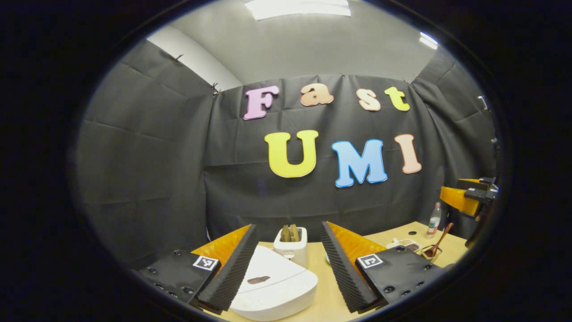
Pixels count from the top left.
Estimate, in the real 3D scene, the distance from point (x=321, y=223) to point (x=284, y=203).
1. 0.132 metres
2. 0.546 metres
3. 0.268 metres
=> 3.
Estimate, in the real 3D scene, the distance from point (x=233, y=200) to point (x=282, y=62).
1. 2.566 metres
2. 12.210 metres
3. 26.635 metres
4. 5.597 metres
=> 1.
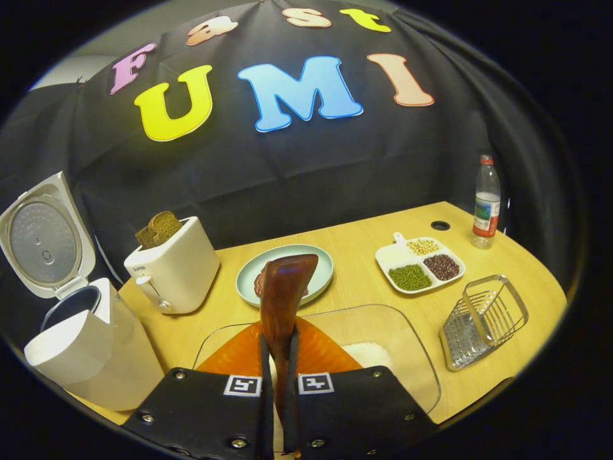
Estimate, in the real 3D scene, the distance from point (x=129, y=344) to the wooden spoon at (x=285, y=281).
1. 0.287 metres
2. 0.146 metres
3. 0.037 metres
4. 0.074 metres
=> 1.
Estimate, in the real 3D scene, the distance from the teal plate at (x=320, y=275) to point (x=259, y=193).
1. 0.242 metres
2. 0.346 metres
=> 2.
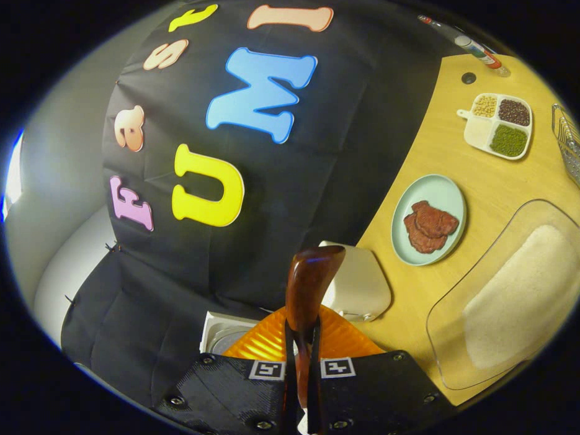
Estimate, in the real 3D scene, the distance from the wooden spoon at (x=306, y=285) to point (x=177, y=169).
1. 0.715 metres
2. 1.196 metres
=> 1.
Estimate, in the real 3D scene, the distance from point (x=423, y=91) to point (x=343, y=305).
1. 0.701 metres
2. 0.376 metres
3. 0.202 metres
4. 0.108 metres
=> 1.
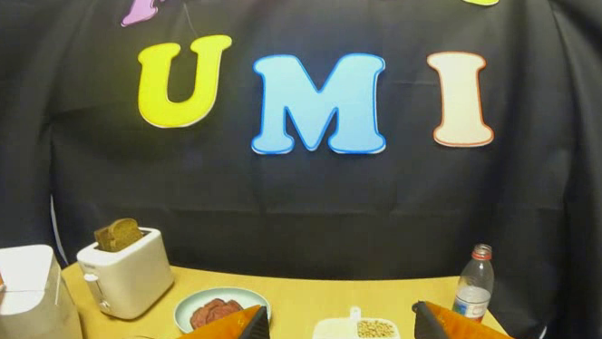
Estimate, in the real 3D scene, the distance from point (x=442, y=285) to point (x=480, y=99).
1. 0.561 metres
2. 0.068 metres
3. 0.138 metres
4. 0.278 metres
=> 1.
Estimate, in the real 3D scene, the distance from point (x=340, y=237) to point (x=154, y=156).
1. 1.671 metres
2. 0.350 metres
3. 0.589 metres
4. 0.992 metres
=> 3.
